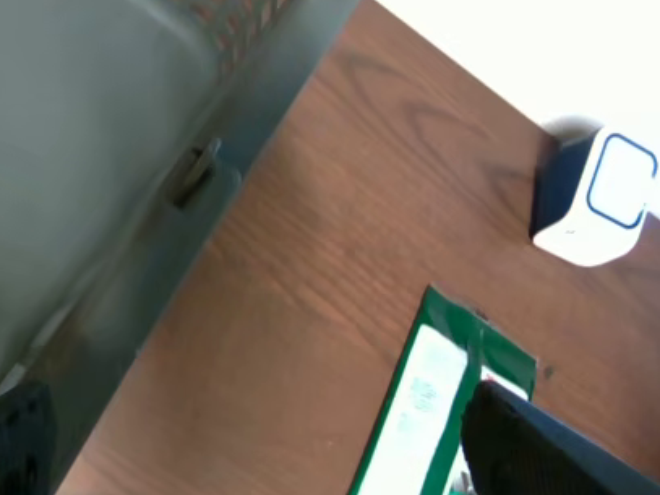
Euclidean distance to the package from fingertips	15.5 inches
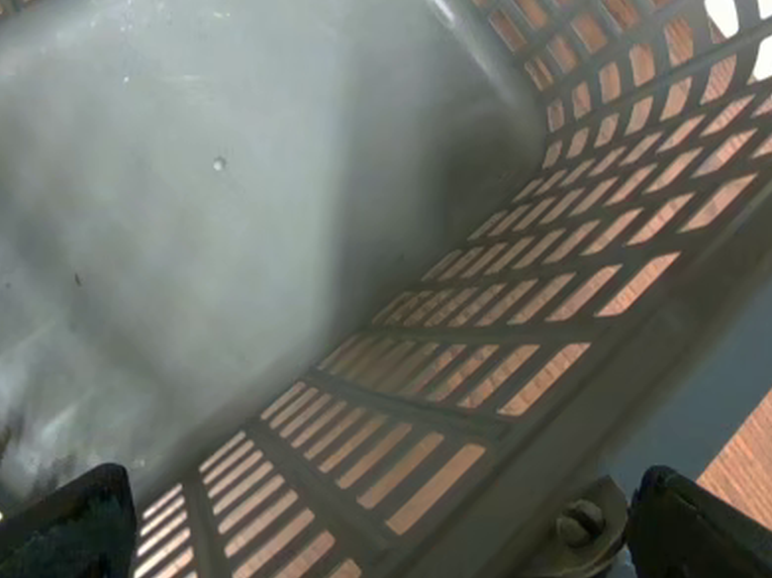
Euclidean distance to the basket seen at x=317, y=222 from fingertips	10.9 inches
